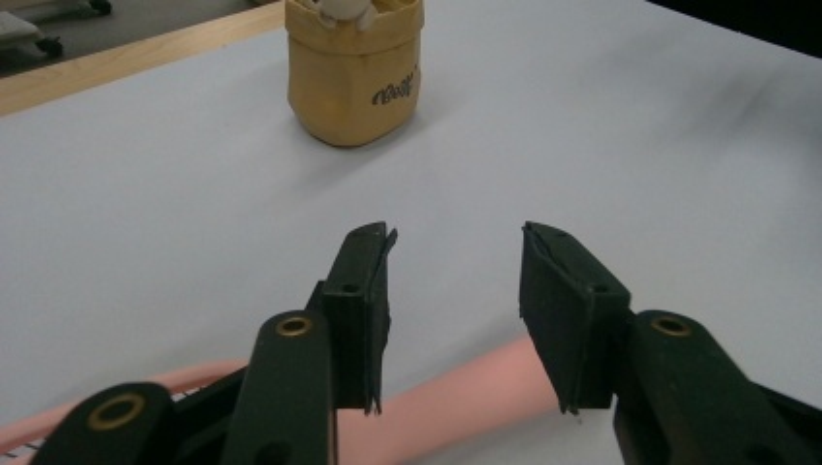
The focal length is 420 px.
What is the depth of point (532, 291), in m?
0.096
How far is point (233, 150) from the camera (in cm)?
25.8
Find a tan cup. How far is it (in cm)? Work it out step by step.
Location: (355, 78)
Opposite edges: (289, 73), (419, 73)
Size in the image = 419 - 289 = 130 px
Physical size ≈ 7.8 cm
Depth = focal length * physical size / size in the image = 420 * 7.8 / 130 = 25.2 cm
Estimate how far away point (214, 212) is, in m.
0.224
